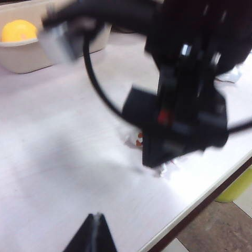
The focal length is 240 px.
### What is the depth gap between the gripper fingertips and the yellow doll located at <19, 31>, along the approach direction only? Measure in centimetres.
Looks like 25.3 cm.

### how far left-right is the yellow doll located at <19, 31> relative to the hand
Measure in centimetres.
11.9 cm left, roughly.

